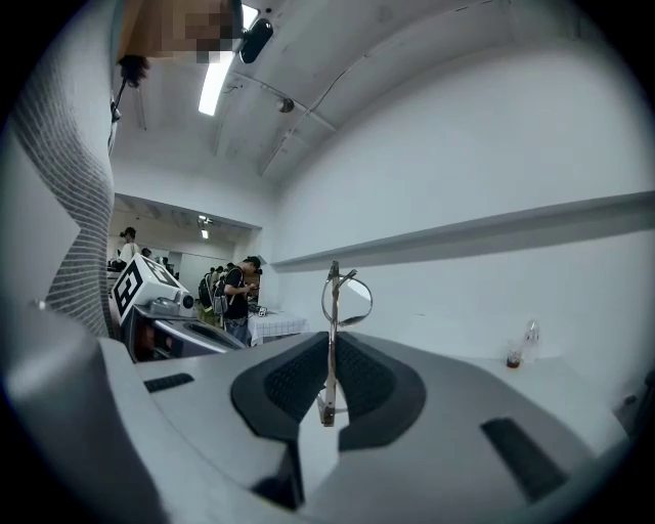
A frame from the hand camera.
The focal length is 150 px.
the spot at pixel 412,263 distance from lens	941 millimetres.
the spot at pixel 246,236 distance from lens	4645 millimetres.
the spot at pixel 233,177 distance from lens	2139 millimetres.
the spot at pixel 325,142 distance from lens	1696 millimetres.
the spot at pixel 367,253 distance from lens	1220 millimetres.
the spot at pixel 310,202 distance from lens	1712 millimetres.
